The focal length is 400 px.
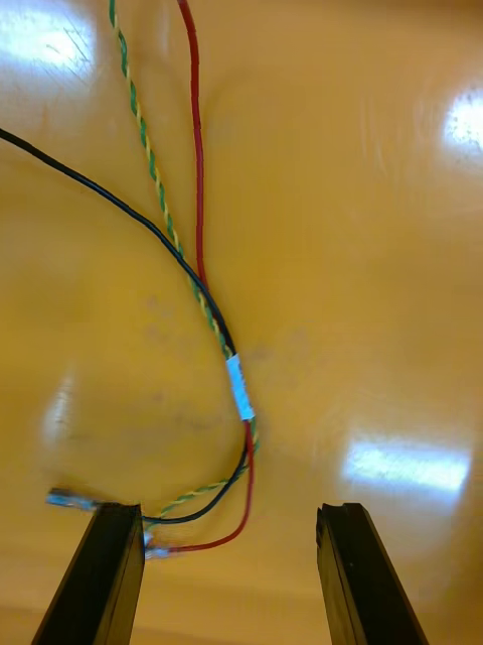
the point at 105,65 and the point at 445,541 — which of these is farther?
the point at 445,541

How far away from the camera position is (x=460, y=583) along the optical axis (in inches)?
6.75

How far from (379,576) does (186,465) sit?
0.086 metres

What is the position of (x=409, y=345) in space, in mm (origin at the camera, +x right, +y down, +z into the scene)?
(58, 8, 131)

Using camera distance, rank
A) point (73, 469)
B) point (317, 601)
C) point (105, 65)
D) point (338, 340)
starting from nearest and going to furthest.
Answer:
point (105, 65)
point (338, 340)
point (73, 469)
point (317, 601)

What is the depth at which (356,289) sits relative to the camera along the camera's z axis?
12.4 cm

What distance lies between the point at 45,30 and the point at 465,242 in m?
0.130

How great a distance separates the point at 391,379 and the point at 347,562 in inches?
2.67

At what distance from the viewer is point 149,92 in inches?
4.18

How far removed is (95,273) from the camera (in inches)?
4.92

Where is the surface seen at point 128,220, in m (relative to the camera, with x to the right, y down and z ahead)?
(-0.031, -0.030, 0.119)

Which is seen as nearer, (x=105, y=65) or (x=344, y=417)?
(x=105, y=65)

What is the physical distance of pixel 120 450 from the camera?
0.150 meters

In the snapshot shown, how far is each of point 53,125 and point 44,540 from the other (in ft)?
0.536

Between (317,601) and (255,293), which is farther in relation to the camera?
(317,601)

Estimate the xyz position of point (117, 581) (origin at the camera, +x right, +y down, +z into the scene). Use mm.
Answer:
(-24, 53, 80)

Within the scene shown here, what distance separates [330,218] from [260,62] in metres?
0.045

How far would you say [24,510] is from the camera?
163 mm

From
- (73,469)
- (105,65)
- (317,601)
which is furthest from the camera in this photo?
(317,601)

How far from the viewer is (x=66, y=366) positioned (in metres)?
0.138

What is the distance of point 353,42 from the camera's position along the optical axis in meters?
0.101

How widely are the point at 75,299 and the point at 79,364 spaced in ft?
0.077

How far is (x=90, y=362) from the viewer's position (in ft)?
0.448
